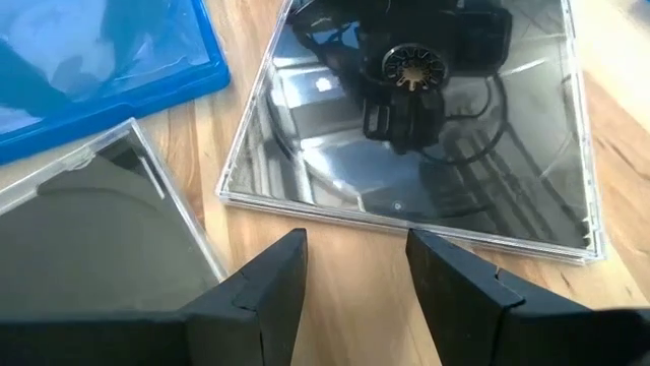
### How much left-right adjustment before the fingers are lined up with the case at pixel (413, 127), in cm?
2.6 centimeters right

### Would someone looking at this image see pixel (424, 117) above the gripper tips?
yes

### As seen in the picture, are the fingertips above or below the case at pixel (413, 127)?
below

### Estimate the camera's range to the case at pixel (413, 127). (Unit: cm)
14.4 centimeters

